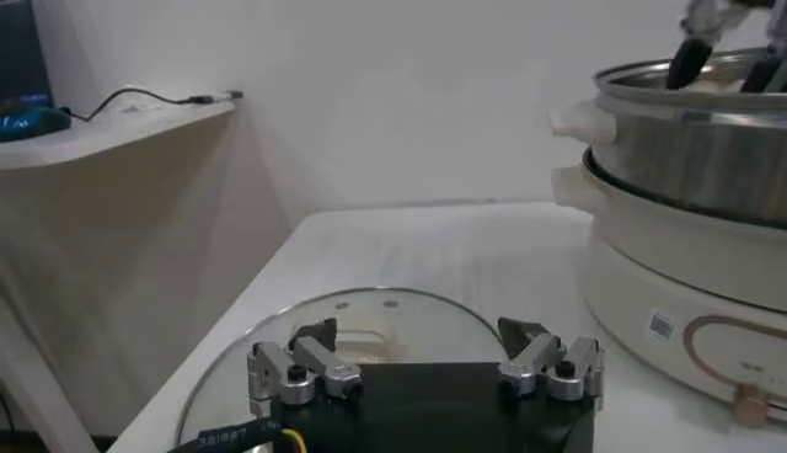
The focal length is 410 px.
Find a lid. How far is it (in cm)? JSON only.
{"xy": [406, 326], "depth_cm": 40.7}
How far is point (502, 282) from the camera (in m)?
0.468
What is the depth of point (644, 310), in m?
0.306
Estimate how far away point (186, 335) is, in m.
0.899
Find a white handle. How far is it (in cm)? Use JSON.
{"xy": [585, 123], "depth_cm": 31.0}
